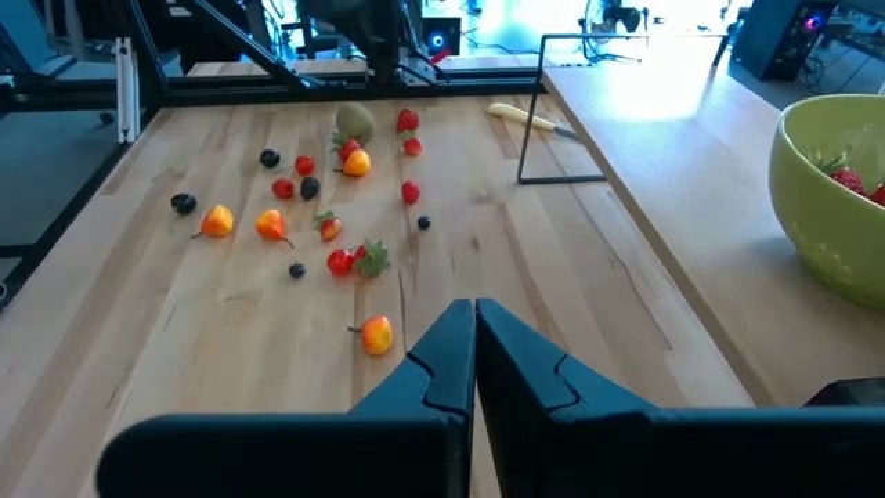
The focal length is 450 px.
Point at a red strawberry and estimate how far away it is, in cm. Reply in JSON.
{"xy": [407, 122], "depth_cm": 64.2}
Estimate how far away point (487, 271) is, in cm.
45.2
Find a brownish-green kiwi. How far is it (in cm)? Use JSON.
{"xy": [354, 122], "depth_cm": 61.0}
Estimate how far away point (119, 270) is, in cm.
44.4
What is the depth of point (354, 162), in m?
0.56
